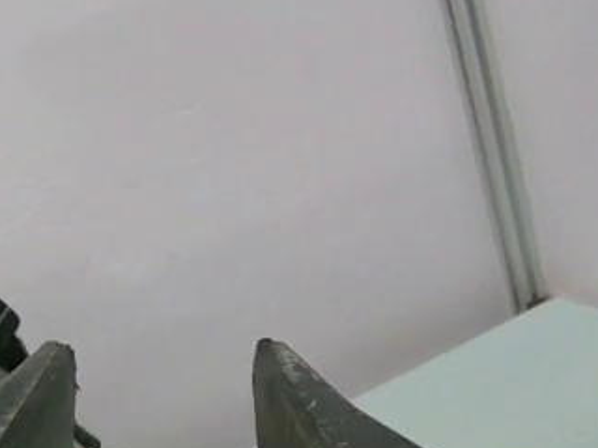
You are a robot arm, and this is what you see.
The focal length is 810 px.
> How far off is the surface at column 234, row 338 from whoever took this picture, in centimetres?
85.0 cm
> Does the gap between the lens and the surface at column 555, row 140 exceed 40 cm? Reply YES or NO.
YES
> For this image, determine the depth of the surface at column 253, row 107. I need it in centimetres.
82.4 cm
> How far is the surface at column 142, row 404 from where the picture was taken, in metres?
0.814 m
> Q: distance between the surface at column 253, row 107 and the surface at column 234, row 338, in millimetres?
242 mm
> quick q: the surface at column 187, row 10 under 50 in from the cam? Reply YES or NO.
YES
